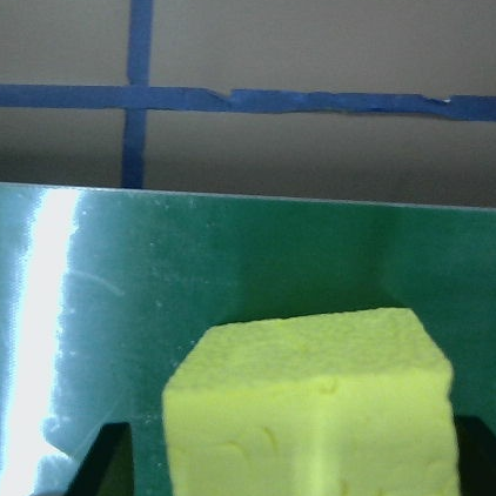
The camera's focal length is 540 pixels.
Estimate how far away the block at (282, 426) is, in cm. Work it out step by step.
Actual span ≈ 6.7 cm
Opposite edges: (165, 438), (452, 410)
Apparent span = sqrt((452 - 165)^2 + (438 - 410)^2) = 288 px
Distance = focal length * actual span / apparent span = 540 * 6.7 / 288 = 12.6 cm
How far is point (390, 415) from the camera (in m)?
0.123
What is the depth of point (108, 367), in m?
0.172
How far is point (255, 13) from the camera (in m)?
0.228
